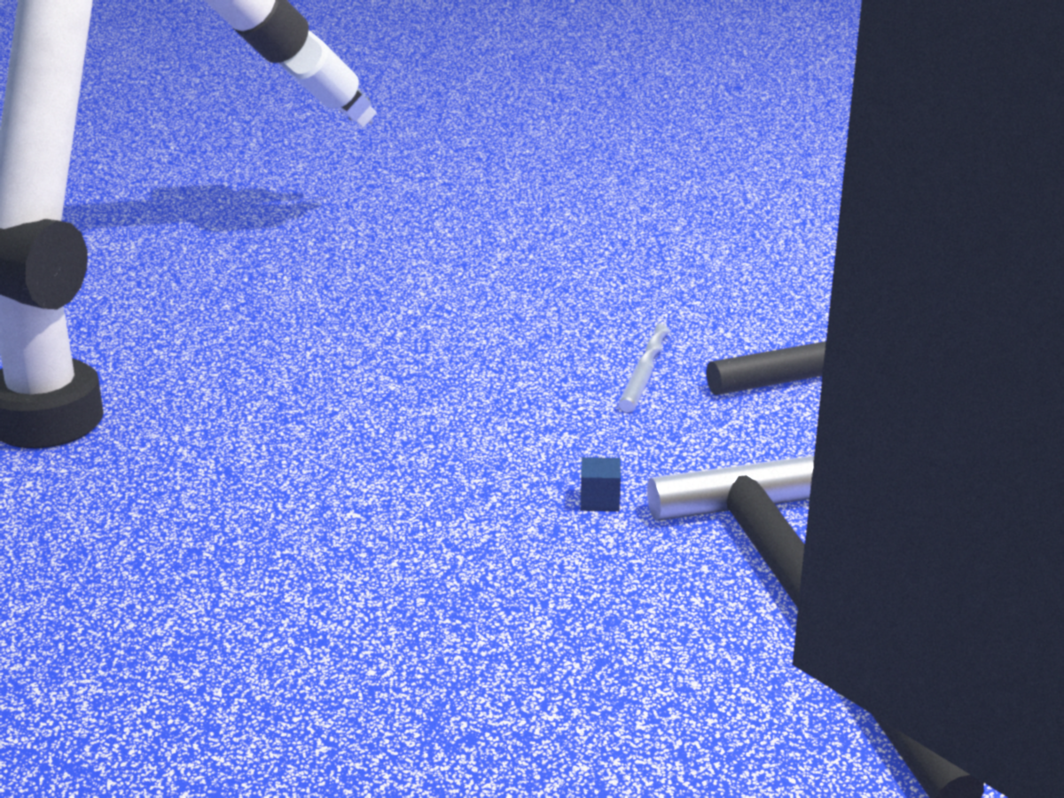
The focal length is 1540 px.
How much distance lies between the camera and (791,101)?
1699mm

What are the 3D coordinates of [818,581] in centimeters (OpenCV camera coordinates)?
(12.2, 7.7, 65.4)

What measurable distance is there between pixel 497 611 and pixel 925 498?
13.02 inches

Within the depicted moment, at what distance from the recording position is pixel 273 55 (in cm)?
123.2

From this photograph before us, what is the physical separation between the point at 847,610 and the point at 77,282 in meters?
0.581

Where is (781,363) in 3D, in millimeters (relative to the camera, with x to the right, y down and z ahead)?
(177, -25, 1092)

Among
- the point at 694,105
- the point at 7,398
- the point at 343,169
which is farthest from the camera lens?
the point at 694,105

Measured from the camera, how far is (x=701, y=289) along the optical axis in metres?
1.254

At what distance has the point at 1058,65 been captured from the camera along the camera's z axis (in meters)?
0.495

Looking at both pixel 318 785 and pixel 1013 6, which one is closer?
pixel 1013 6

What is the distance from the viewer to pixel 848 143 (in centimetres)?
56.9

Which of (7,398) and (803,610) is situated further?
(7,398)

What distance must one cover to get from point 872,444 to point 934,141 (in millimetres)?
127

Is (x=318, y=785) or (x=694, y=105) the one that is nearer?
(x=318, y=785)

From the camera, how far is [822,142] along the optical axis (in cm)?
157.8

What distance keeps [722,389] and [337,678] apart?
0.388m

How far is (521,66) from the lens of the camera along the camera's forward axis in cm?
181.2

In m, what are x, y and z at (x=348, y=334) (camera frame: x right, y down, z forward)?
(-0.140, -0.049, 1.178)

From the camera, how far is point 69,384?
103.0 cm

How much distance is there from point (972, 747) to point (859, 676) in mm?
57

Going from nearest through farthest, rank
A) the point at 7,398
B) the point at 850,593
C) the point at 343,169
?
the point at 850,593 < the point at 7,398 < the point at 343,169

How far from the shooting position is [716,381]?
108.4cm

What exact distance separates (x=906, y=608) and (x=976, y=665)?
0.036m
